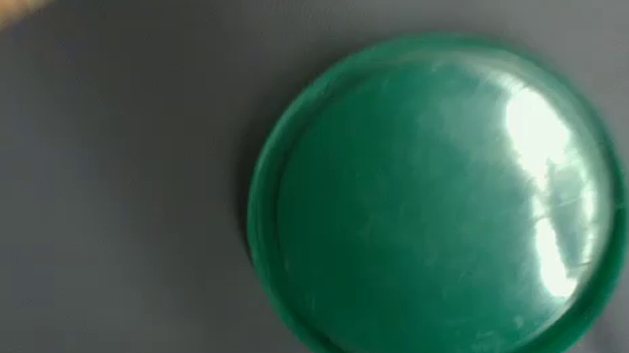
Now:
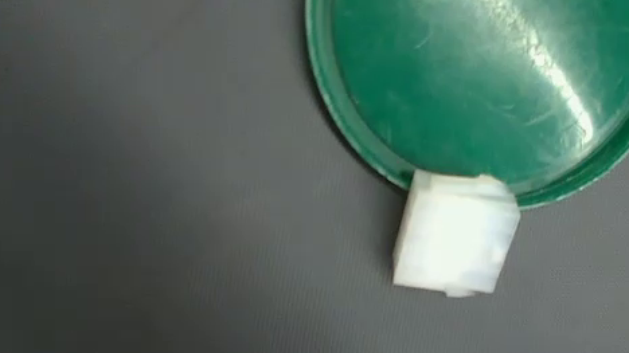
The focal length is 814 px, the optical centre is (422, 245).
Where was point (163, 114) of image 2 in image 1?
[114, 246]
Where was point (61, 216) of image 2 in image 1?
[10, 313]
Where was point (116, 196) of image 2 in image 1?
[61, 306]
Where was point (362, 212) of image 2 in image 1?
out of view
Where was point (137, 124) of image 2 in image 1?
[90, 250]
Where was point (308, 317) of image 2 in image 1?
out of view
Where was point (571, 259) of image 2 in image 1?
out of view
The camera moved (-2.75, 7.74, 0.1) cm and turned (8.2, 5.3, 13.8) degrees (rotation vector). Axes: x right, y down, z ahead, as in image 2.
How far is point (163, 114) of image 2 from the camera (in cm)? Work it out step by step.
In image 1: (114, 246)
Lens distortion: small
Corrected for the turn = (114, 246) rotated by (-8.2, -5.3, -13.8) degrees = (43, 452)
Parallax in y = 452 − 114 = 338 px
Pixels from centre = 452 − 245 = 207 px
Depth = (focal length × move down − pixels from centre × move ahead) ÷ parallax = (814 × 7.74 − 207 × 0.1) ÷ 338 = (6300.36 − 20.7) ÷ 338 = 6279.66 ÷ 338 = 18.6 cm
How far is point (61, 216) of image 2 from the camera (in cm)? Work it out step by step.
In image 1: (10, 313)
Lens distortion: small
Corrected for the turn = (10, 313) rotated by (-8.2, -5.3, -13.8) degrees = (-59, 554)
Parallax in y = 554 − 216 = 338 px
Pixels from centre = 554 − 245 = 309 px
Depth = (focal length × move down − pixels from centre × move ahead) ÷ parallax = (814 × 7.74 − 309 × 0.1) ÷ 338 = (6300.36 − 30.9) ÷ 338 = 6269.46 ÷ 338 = 18.5 cm
